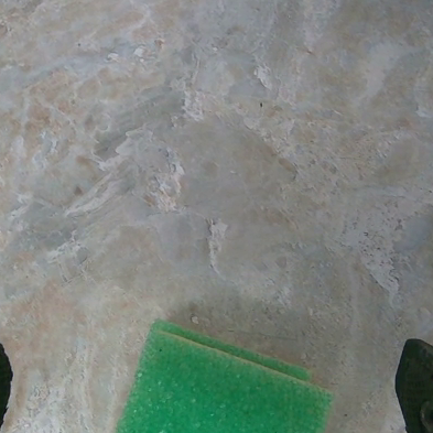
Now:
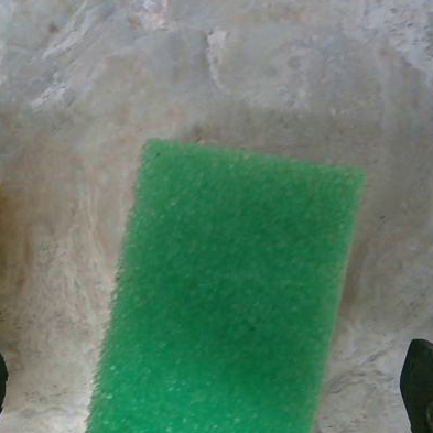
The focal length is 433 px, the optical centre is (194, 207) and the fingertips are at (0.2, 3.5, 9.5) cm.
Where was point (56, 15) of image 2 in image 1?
[83, 180]
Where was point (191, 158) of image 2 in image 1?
[188, 357]
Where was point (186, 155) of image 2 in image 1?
[184, 354]
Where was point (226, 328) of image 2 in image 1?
out of view
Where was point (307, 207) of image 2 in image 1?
[282, 422]
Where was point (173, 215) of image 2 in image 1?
[167, 407]
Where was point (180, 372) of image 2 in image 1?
out of view
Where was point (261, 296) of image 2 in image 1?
out of view
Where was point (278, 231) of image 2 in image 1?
out of view
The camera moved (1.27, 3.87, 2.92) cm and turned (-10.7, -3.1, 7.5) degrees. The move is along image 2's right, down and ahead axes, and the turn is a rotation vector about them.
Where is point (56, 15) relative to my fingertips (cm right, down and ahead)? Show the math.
Same point in image 1: (83, 180)
Lens distortion: small
Without the rotation = (83, 180) rotated by (10.7, 3.1, -7.5) degrees = (97, 112)
Disparity in y = 112 − 15 = 97 px
Pixels from centre = 112 − 207 = -95 px
Depth = (focal length × move down − pixels from centre × move ahead) / disparity = (433 × 3.87 − (-95) × 2.92) / 97 = (1675.71 − (-277.4)) / 97 = 1953.11 / 97 = 20.1 cm
Right of the camera = (x − centre x) × depth / focal length = (56 − 194) × 20.1 / 433 = -6.4 cm
Down from the camera = (y − centre y) × depth / focal length = (15 − 207) × 20.1 / 433 = -8.9 cm
Offset = (right, down, depth) − fingertips = (-6.4, -8.9, 20.1) − (0.2, 3.5, 9.5) = (-6.6, -12.4, 10.6) cm
Would the fingertips close on that exact spot? no
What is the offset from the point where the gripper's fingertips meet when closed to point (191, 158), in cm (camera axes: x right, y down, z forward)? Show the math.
Same point in image 1: (188, 357)
Lens distortion: small
Without the rotation = (188, 357) rotated by (10.7, 3.1, -7.5) degrees = (225, 269)
Disparity in y = 269 − 158 = 111 px
Pixels from centre = 269 − 207 = 62 px
Depth = (focal length × move down − pixels from centre × move ahead) / disparity = (433 × 3.87 − 62 × 2.92) / 111 = (1675.71 − 181.04) / 111 = 1494.67 / 111 = 13.5 cm
Right of the camera = (x − centre x) × depth / focal length = (191 − 194) × 13.5 / 433 = -0.1 cm
Down from the camera = (y − centre y) × depth / focal length = (158 − 207) × 13.5 / 433 = -1.5 cm
Offset = (right, down, depth) − fingertips = (-0.1, -1.5, 13.5) − (0.2, 3.5, 9.5) = (-0.3, -5.0, 4.0) cm
Would the fingertips close on that exact spot? no
